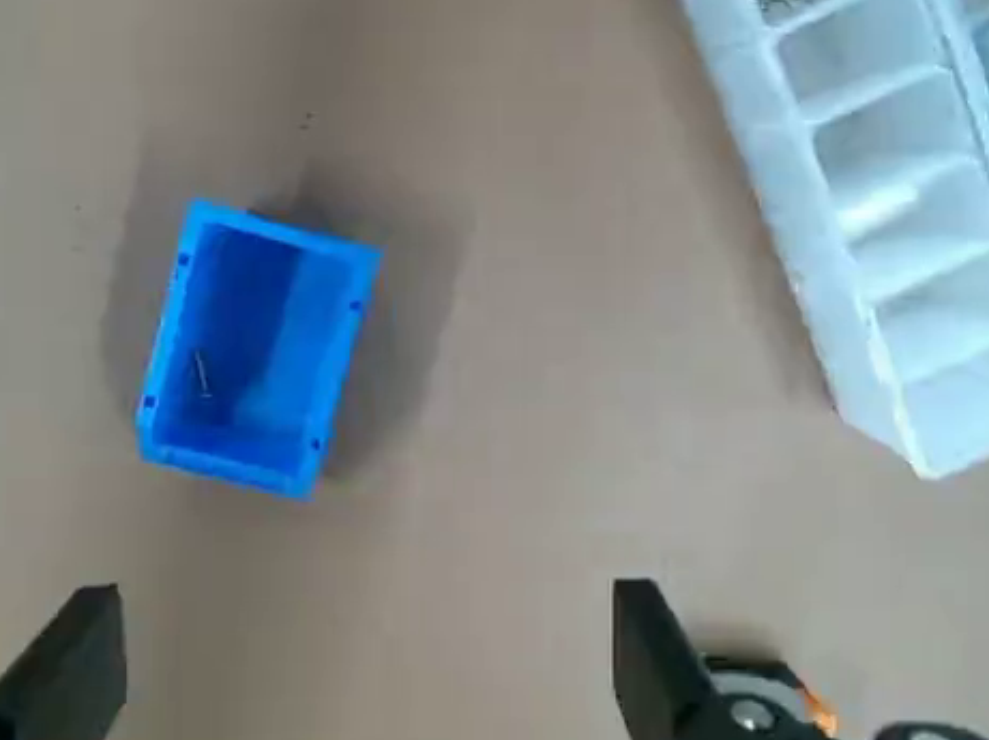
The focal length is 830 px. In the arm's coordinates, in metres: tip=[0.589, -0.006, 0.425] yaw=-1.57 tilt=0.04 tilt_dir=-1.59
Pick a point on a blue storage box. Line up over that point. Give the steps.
Blue storage box: at (254, 352)
Spot straight below the gripper: (386, 304)
Gap right in the image ≈ -0.091 m
Gap up in the image ≈ -0.032 m
Image right, in the arm's axes = (cos(yaw), sin(yaw)) = (cos(-1.57), sin(-1.57)) = (0.001, -1.000)
Image up, in the arm's axes = (-sin(yaw), cos(yaw)) = (1.000, 0.001)
Move = gap right · image right + gap up · image up = -0.091 · (0.001, -1.000) + (-0.032) · (1.000, 0.001) = (-0.032, 0.091) m
Goal = tip + move = (0.589, -0.006) + (-0.032, 0.091) = (0.557, 0.085) m
Distance to move = √((-0.032)² + 0.091²) = 0.096 m
Already lined up (within 0.02 m)? 0.096 ≥ 0.02, so no
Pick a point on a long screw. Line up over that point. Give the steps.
Long screw: at (200, 372)
Spot straight below the gripper: (386, 304)
Gap right in the image ≈ -0.126 m
Gap up in the image ≈ -0.043 m
Image right, in the arm's axes = (cos(yaw), sin(yaw)) = (cos(-1.57), sin(-1.57)) = (0.001, -1.000)
Image up, in the arm's axes = (-sin(yaw), cos(yaw)) = (1.000, 0.001)
Move = gap right · image right + gap up · image up = -0.126 · (0.001, -1.000) + (-0.043) · (1.000, 0.001) = (-0.043, 0.126) m
Goal = tip + move = (0.589, -0.006) + (-0.043, 0.126) = (0.546, 0.120) m
Distance to move = √((-0.043)² + 0.126²) = 0.133 m
Already lined up (within 0.02 m)? 0.133 ≥ 0.02, so no
